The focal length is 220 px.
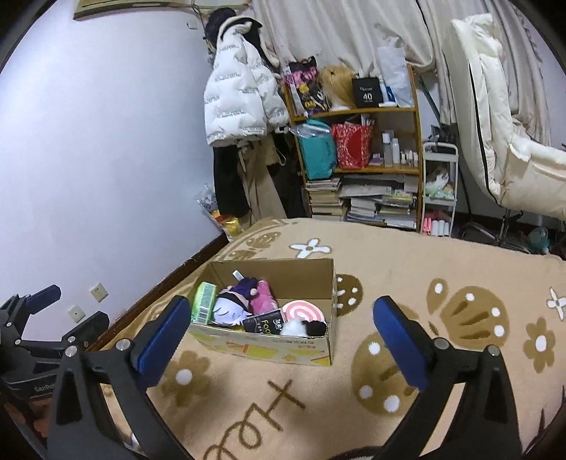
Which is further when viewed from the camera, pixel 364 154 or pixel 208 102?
pixel 364 154

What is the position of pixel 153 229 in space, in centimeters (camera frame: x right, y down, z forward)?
(-77.2, -3.4, 114.5)

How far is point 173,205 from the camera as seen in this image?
4.033 ft

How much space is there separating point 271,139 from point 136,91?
0.921 m

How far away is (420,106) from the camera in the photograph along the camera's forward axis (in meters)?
0.930

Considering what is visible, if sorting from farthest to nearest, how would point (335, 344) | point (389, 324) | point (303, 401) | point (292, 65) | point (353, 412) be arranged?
point (292, 65), point (335, 344), point (303, 401), point (353, 412), point (389, 324)

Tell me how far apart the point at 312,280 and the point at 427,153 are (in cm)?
92.1

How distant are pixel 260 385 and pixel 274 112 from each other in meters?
1.129

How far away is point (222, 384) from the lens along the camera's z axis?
0.298 metres

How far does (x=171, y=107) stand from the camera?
1078 millimetres

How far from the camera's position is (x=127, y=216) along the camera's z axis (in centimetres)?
100.4

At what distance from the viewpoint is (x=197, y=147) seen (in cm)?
129.3

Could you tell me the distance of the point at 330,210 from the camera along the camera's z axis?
4.225ft

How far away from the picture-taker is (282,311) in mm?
320

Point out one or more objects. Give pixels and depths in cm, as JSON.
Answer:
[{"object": "small white cart", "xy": [440, 191], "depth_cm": 88.8}, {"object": "pink plush", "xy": [264, 297], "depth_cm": 37.4}, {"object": "pink swirl cushion", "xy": [304, 311], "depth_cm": 33.7}, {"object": "cardboard box", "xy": [269, 349], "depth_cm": 29.0}, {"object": "green tissue pack", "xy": [205, 303], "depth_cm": 32.5}, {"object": "wooden shelf", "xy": [377, 170], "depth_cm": 105.2}]

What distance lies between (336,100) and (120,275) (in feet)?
5.122

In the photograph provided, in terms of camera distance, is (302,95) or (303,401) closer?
(303,401)

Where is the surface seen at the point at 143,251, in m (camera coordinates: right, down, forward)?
(-0.827, 0.101, 1.106)
